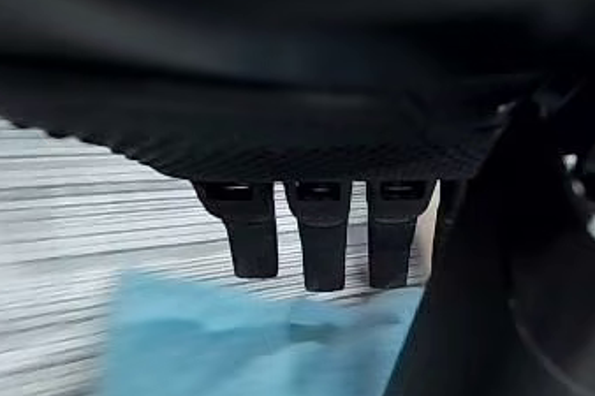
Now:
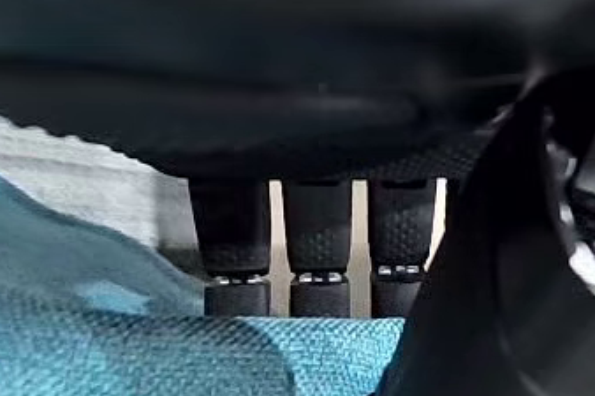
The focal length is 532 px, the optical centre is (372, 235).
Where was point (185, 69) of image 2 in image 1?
on the gripper
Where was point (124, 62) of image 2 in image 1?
on the gripper
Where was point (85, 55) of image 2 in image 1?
on the gripper
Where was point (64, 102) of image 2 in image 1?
on the gripper
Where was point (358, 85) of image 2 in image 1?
on the gripper
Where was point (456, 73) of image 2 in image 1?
on the gripper
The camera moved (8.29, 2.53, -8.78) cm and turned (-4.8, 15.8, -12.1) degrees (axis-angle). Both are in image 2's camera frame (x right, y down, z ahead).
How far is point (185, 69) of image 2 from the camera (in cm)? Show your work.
Match in image 1: it moves with the camera, so can't triangulate
Depth ≈ 6.2 cm
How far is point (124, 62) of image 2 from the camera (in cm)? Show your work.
Match in image 1: it moves with the camera, so can't triangulate
Depth ≈ 6.1 cm
